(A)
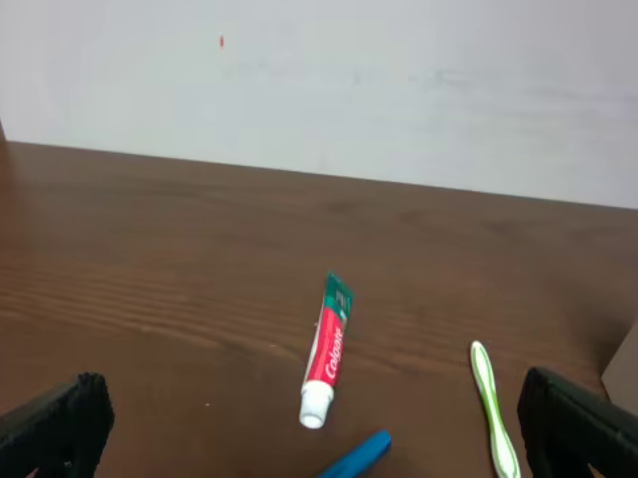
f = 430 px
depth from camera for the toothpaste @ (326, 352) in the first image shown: ~305 millimetres
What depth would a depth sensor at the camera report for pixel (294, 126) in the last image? ~592 millimetres
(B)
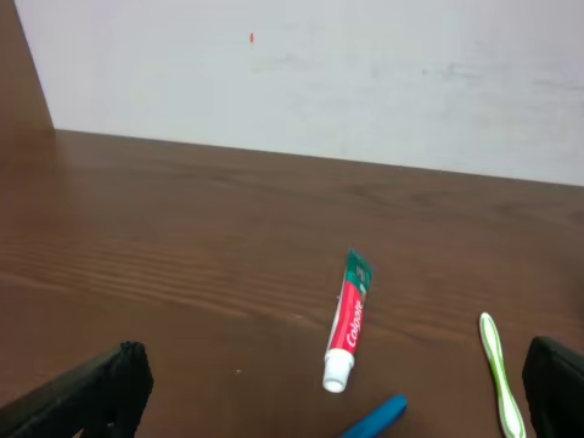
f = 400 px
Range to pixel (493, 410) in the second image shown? ~258 millimetres
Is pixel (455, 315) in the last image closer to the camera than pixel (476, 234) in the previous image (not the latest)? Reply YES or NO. YES
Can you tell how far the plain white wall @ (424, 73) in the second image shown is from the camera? ~524 millimetres
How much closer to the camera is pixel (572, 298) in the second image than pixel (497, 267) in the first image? 103 millimetres
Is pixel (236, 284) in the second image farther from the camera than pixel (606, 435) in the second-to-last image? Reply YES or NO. YES
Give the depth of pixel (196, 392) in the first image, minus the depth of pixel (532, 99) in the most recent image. -215 millimetres
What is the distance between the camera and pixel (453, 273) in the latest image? ~384 millimetres
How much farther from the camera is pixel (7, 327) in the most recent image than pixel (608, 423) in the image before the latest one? 264 millimetres
